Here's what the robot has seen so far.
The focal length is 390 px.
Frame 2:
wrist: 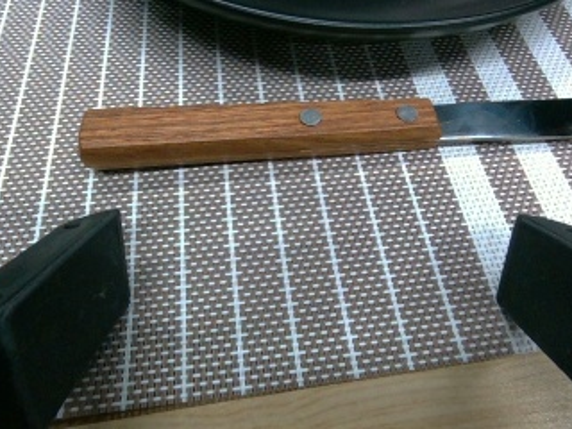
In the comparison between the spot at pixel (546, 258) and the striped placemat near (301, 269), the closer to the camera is the spot at pixel (546, 258).
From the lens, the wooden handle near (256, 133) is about 10 cm away.
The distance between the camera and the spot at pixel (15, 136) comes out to 11 cm.
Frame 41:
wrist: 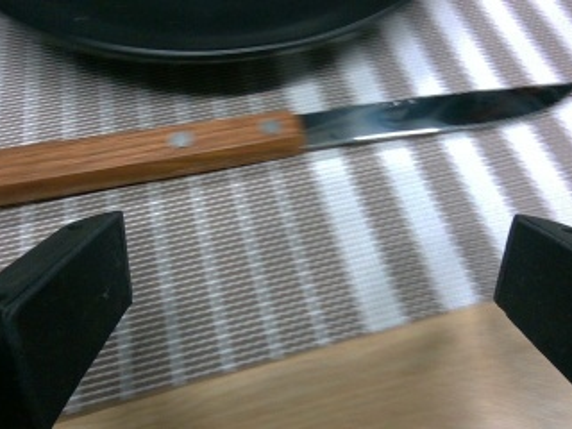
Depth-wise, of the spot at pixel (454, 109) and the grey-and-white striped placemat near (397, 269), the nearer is the grey-and-white striped placemat near (397, 269).
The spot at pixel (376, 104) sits 13 cm from the camera.
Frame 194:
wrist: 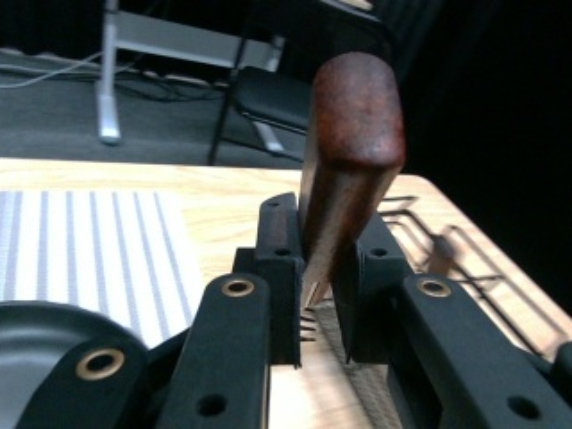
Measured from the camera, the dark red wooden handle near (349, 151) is 6 cm away.
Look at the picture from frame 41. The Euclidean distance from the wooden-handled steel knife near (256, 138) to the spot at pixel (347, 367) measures 7 cm.
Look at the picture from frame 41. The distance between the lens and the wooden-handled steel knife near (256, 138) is 12 cm.
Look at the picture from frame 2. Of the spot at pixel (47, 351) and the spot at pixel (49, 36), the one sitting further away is the spot at pixel (49, 36).
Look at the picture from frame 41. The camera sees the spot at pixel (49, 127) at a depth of 13 cm.
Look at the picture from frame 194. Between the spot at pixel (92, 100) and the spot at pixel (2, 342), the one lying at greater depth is the spot at pixel (92, 100).
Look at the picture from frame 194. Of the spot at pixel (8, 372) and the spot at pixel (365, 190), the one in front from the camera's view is the spot at pixel (365, 190).
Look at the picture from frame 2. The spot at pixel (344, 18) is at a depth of 11 cm.
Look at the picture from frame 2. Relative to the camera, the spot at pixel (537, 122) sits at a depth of 12 cm.
